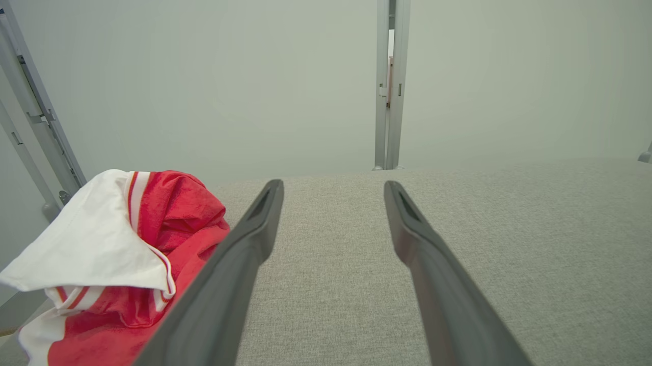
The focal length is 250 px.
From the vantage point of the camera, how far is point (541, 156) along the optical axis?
815 mm

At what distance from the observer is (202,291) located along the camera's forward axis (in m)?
0.060

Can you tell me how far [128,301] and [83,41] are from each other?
2.721 feet

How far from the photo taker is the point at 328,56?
0.685 m

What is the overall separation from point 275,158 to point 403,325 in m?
0.663

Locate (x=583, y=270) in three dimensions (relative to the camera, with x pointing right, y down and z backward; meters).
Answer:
(0.271, 0.100, -0.246)

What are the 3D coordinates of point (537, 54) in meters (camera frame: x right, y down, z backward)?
(0.607, -0.346, -0.683)

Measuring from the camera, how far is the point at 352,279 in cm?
26.0

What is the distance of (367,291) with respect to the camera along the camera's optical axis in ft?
0.810

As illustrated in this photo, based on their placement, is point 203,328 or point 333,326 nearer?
point 203,328

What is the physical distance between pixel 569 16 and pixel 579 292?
81.2 cm

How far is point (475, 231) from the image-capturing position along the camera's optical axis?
308mm

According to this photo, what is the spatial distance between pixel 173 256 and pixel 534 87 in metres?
0.975

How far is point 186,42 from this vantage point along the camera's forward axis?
0.660 m

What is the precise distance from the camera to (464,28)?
653 millimetres

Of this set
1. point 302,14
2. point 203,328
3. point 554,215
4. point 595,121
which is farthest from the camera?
point 595,121

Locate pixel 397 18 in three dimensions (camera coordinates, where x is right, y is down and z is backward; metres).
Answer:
(0.190, -0.413, -0.643)

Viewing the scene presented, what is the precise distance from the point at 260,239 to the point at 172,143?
84.4 centimetres

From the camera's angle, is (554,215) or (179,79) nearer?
(554,215)

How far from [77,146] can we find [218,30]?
23.91 inches

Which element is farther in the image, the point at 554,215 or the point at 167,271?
the point at 554,215

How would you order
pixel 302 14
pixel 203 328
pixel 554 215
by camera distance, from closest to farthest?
pixel 203 328, pixel 554 215, pixel 302 14

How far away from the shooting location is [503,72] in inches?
27.64
